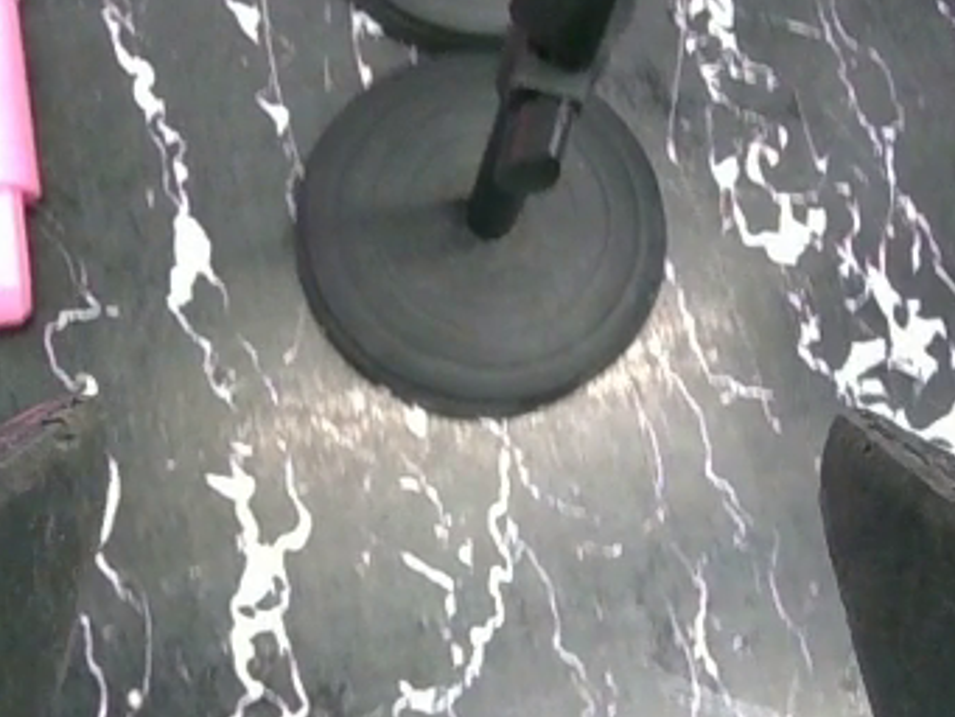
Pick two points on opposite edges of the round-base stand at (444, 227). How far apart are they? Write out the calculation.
Actual span ≈ 11.3 cm
Edges: (305, 170), (647, 311)
Span in the image = √((647 − 305)² + (311 − 170)²) = 370 px
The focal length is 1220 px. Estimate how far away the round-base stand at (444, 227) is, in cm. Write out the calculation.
Depth = focal length × actual span / span in the image = 1220 × 11.3 / 370 = 37.3 cm
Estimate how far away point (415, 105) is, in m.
0.376
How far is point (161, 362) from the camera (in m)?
0.360
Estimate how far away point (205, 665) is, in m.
0.343
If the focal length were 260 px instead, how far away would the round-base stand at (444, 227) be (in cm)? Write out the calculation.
Depth = focal length × actual span / span in the image = 260 × 11.3 / 370 = 7.9 cm
